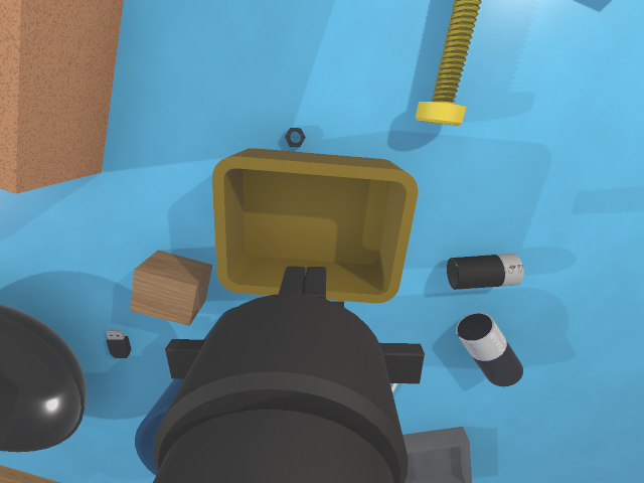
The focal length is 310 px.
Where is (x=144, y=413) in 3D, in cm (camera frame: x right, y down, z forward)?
(-19.2, 18.6, 33.5)

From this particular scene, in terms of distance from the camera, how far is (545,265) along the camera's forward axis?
0.868 ft

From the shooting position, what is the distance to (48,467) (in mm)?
370

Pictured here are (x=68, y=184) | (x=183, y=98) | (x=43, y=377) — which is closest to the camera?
(x=183, y=98)

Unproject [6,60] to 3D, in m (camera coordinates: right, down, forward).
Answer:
(-0.150, -0.086, 0.147)

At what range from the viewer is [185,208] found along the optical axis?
249 millimetres

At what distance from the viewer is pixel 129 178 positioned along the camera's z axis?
24.0 cm

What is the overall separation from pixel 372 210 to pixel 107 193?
21.0 cm

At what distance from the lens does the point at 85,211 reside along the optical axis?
0.823 ft

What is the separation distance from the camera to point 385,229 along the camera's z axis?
0.24 metres

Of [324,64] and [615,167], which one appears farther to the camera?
[615,167]

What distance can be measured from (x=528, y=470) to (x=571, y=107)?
398mm

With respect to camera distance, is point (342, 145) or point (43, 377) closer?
point (342, 145)

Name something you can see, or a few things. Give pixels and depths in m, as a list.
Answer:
- nut (289, 139): 0.222 m
- tray (439, 460): 0.355 m
- battery (485, 271): 0.240 m
- block (170, 287): 0.235 m
- plug (118, 343): 0.291 m
- bolt (451, 66): 0.193 m

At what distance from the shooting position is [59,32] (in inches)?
6.41

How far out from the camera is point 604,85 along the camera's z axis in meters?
0.21

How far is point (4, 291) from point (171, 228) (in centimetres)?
17.3

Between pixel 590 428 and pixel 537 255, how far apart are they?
0.23 m
